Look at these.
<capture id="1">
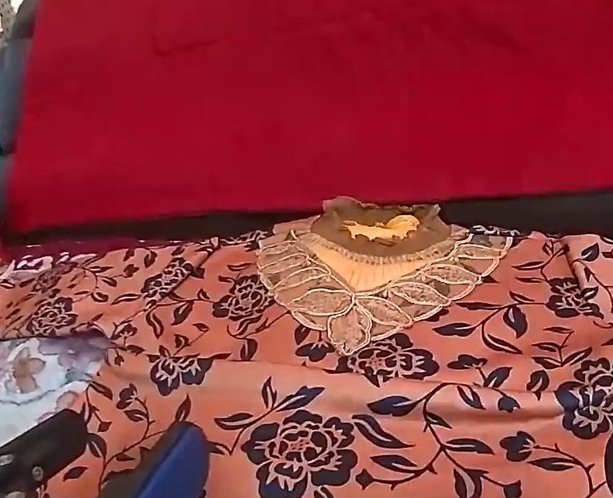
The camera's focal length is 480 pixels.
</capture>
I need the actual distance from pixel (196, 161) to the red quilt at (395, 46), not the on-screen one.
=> 0.304m
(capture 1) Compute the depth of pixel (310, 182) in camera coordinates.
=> 0.600m
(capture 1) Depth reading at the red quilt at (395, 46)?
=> 0.557m
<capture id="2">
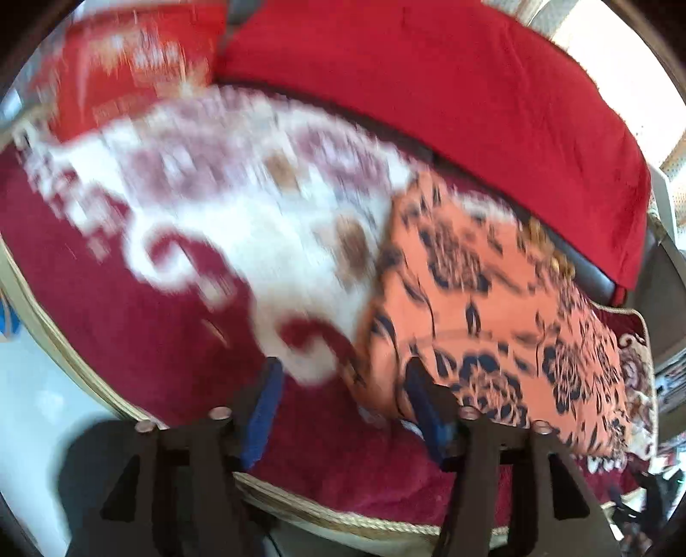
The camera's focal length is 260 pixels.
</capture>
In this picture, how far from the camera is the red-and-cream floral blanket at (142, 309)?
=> 0.137m
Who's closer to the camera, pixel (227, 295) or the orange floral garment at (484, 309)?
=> Pixel (227, 295)
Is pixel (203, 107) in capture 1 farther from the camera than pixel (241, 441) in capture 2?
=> Yes
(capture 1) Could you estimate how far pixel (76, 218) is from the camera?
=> 0.716m
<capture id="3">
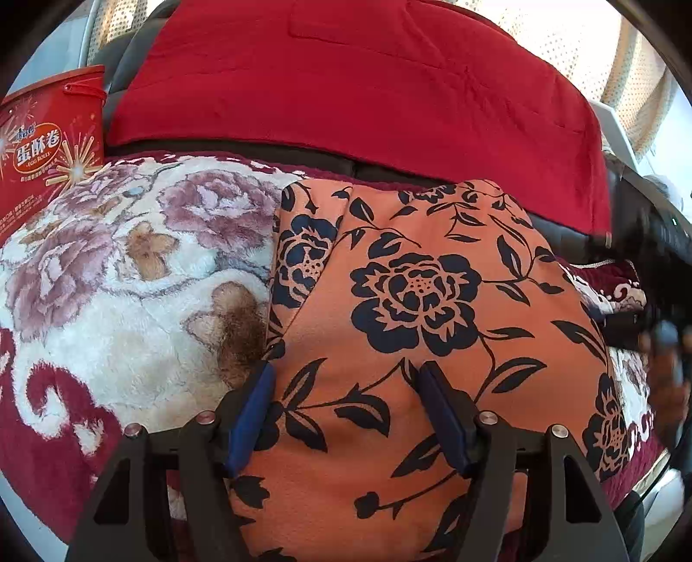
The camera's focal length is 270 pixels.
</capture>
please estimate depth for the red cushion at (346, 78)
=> 0.333m
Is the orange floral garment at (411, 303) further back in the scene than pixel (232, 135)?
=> No
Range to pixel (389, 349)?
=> 0.115m
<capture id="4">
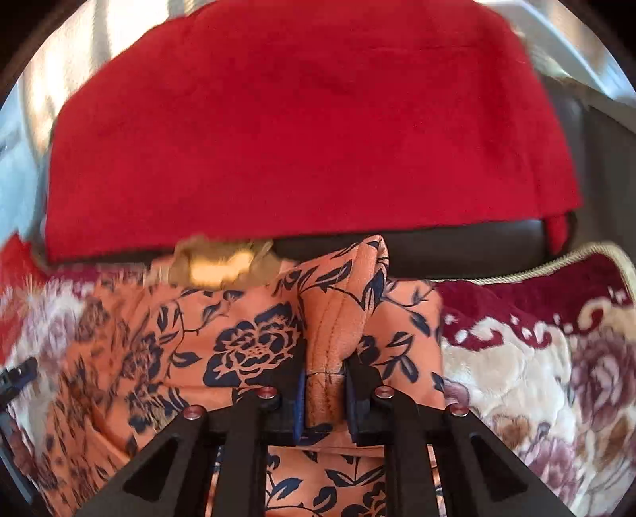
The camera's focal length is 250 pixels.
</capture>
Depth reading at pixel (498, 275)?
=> 0.313m
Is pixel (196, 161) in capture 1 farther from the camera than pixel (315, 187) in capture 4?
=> Yes
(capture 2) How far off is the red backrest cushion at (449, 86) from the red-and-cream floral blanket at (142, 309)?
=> 0.538m
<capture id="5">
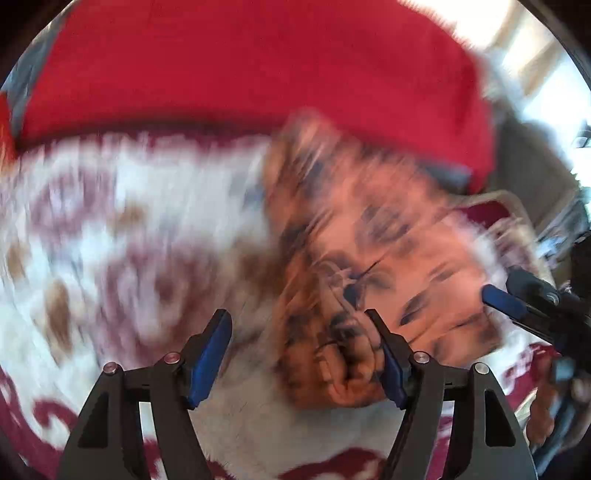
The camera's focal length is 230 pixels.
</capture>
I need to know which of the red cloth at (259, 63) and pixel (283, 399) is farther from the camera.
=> The red cloth at (259, 63)
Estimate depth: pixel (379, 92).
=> 0.355m
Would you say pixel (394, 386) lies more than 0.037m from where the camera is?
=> Yes
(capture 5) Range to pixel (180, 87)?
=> 0.274m
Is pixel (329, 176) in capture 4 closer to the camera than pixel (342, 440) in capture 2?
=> No
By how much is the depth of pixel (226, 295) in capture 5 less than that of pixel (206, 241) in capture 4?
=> 0.168m
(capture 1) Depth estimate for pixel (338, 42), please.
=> 0.576m
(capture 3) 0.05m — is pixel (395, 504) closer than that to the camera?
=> No
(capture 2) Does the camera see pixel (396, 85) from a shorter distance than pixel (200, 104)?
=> No
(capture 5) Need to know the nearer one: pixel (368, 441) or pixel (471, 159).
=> Pixel (368, 441)
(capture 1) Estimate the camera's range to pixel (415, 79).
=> 0.554m
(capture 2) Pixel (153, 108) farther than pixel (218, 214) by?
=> 0.061m
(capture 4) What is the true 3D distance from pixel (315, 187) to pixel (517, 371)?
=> 0.357m
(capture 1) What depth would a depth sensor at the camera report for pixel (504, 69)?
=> 0.520m
